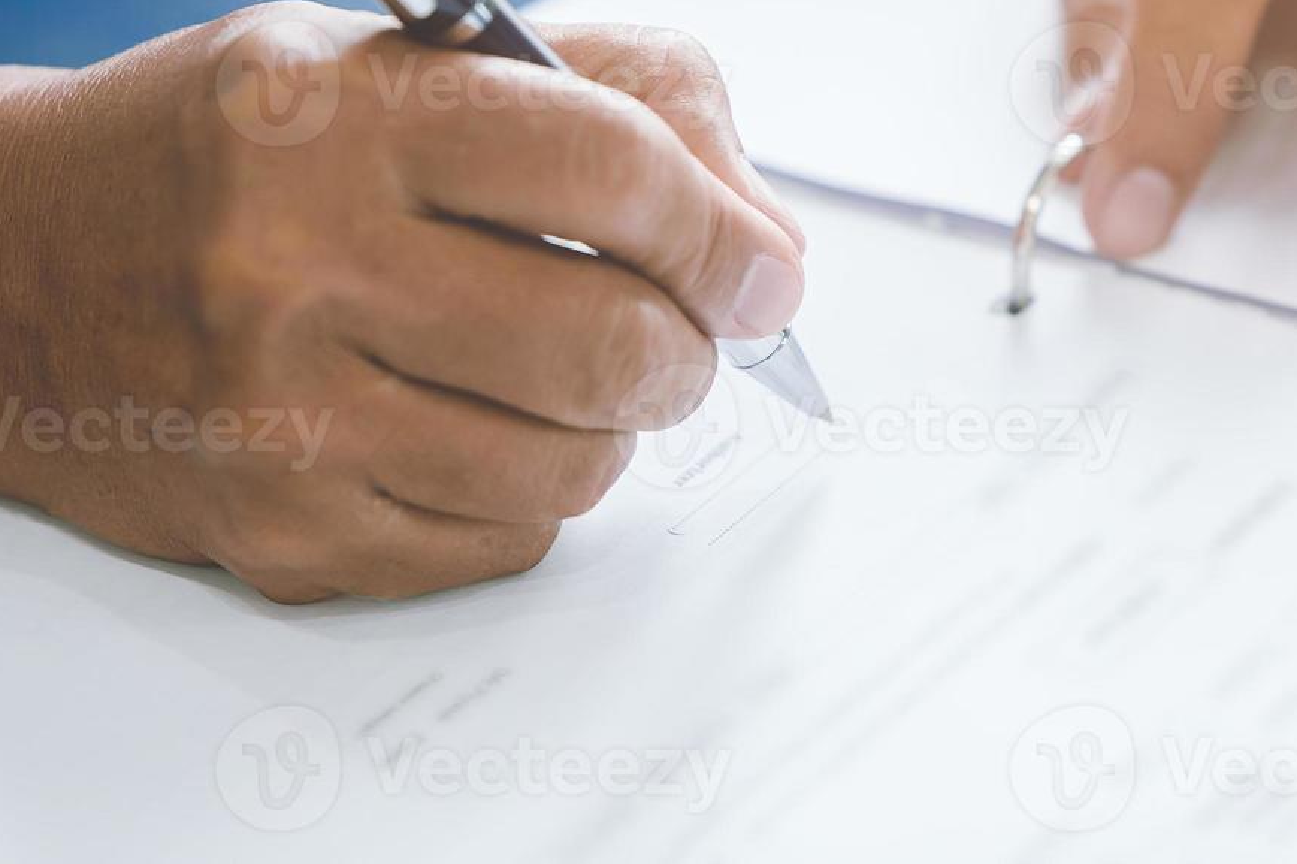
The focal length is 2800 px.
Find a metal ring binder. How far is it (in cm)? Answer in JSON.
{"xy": [1031, 218], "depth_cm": 45.2}
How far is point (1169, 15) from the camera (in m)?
0.49
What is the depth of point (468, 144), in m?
0.38
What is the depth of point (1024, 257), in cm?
45.1
